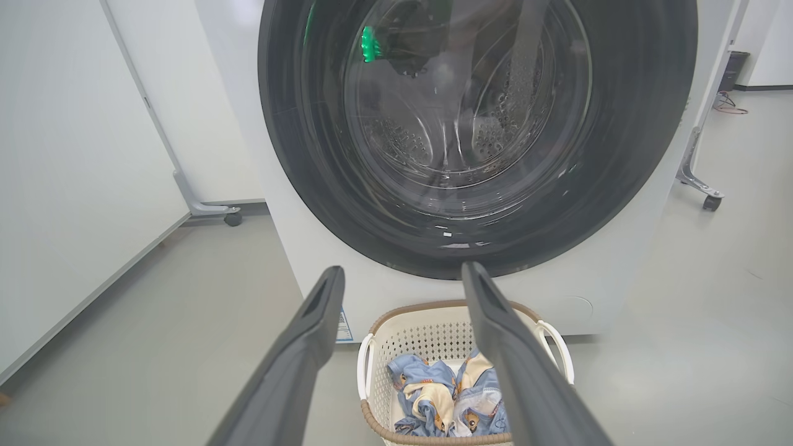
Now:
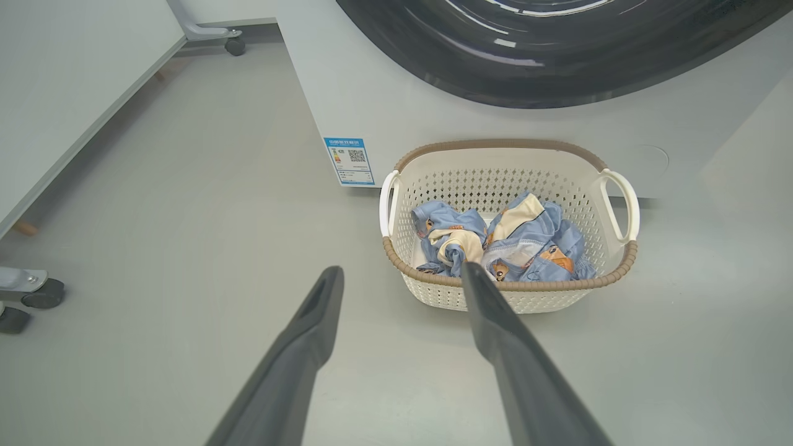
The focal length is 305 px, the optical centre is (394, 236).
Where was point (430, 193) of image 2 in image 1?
[402, 346]
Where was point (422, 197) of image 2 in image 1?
[396, 351]
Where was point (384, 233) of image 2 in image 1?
[362, 396]
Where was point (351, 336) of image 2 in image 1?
out of view
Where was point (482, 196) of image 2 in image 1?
[448, 345]
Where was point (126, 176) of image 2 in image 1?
[113, 341]
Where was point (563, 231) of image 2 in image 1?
hidden
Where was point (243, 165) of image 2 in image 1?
[231, 326]
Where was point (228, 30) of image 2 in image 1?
[228, 207]
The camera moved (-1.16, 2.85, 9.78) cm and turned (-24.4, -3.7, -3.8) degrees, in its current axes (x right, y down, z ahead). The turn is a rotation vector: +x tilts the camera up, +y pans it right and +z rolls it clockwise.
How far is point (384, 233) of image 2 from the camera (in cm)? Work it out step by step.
Match in image 1: (362, 396)
Lens distortion: small
Without the rotation = (362, 396) rotated by (24.4, 3.7, 3.8) degrees = (379, 252)
Shift in y = 252 − 233 = 19 px
Pixels from centre = 252 − 236 = 16 px
Depth = (focal length × move down − pixels from centre × move ahead) ÷ shift = (305 × 2.85 − 16 × 9.78) ÷ 19 = (869.25 − 156.48) ÷ 19 = 712.77 ÷ 19 = 37.5 cm
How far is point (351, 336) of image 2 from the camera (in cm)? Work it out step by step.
Match in image 1: out of view, so can't triangulate
Depth ≈ 44.9 cm
